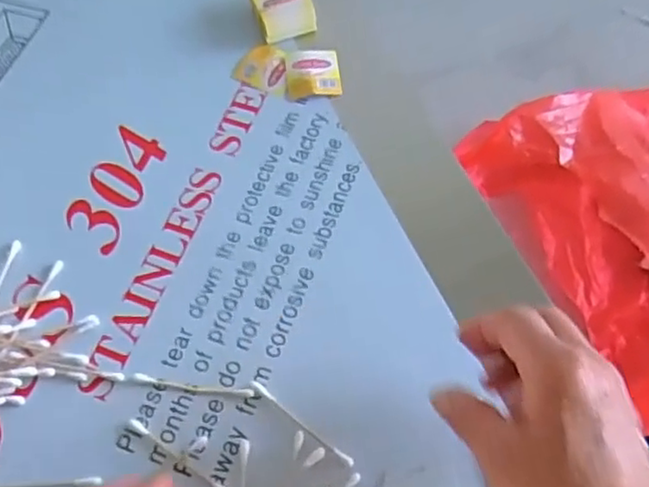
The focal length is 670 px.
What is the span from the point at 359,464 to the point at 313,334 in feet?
0.27

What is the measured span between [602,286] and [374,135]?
0.41 m

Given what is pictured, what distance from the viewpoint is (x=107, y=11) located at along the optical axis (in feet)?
1.78

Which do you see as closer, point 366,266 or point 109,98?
point 366,266

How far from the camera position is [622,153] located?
0.82 m

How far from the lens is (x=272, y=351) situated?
0.40m

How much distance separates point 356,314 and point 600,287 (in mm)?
571

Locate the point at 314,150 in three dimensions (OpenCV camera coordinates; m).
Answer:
(-0.007, -0.064, 0.466)

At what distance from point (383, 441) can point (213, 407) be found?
9.9 cm

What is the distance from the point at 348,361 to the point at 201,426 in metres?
0.09

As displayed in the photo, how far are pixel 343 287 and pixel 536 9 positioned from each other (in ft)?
2.87

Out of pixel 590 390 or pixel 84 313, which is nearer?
pixel 590 390

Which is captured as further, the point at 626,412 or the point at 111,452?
the point at 111,452

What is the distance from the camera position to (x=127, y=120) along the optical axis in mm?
493

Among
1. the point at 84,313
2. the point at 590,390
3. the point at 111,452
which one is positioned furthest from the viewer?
the point at 84,313

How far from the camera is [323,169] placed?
0.46 m

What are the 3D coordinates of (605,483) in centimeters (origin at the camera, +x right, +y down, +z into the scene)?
(10.7, 9.1, 25.5)

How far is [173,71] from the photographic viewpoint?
1.667ft

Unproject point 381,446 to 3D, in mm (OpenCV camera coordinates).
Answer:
(32, 112, 370)

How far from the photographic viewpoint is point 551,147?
0.82 meters

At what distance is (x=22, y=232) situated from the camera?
458mm

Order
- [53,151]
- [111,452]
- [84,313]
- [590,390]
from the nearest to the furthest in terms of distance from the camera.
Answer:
[590,390]
[111,452]
[84,313]
[53,151]

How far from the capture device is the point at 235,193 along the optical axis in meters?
0.46
